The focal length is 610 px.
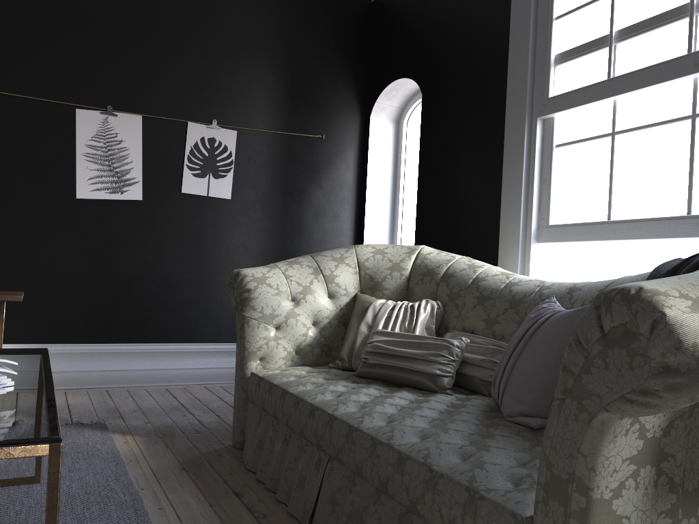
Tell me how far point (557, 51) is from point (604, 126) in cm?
57

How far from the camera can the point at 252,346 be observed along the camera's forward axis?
3147mm

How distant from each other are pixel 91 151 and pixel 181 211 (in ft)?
2.56

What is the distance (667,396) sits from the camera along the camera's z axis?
104 cm

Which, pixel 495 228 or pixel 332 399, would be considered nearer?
pixel 332 399

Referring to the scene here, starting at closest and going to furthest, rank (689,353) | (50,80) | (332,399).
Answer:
(689,353), (332,399), (50,80)

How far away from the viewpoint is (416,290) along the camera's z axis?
10.9ft

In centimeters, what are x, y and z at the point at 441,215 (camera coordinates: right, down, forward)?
(68, -43, 446)

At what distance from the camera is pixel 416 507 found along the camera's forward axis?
1685 mm

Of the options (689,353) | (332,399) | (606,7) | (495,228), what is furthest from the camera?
(495,228)

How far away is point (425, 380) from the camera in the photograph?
259 centimetres

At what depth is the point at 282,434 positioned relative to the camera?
2.63 metres

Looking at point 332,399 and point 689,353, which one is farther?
point 332,399

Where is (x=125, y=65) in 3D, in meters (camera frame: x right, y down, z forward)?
(-1.70, -1.59, 4.61)

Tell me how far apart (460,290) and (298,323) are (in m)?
0.87

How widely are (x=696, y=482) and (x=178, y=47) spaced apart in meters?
4.65

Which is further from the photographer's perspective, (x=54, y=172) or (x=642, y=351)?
(x=54, y=172)

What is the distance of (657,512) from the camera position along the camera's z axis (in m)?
1.24

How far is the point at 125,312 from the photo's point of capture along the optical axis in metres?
4.64

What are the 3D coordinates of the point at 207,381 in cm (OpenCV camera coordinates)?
(-115, 87, 491)

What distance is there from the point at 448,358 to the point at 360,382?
441 millimetres

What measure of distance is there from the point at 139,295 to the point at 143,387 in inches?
28.0

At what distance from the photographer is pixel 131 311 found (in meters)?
4.66
